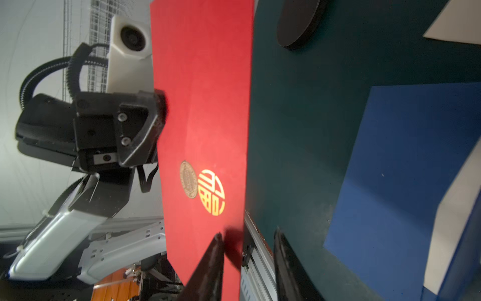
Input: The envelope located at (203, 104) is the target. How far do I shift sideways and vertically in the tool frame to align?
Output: left: 1.0 inches; up: 2.5 inches
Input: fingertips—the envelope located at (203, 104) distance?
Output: around 3.1 inches
